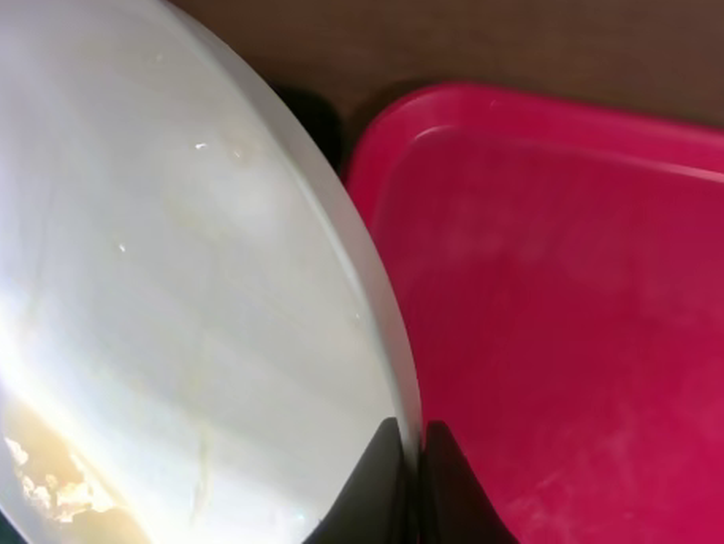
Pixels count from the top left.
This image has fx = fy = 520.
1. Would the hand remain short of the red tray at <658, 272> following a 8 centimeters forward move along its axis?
Yes.
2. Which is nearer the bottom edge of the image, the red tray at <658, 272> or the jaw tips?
The jaw tips.
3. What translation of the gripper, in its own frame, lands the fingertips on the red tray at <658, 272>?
11.0 centimeters right, 3.1 centimeters down, 13.6 centimeters forward.
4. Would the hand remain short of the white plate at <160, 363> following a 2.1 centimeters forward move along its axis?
Yes.
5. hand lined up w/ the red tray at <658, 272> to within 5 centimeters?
No.
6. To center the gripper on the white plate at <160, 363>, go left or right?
left
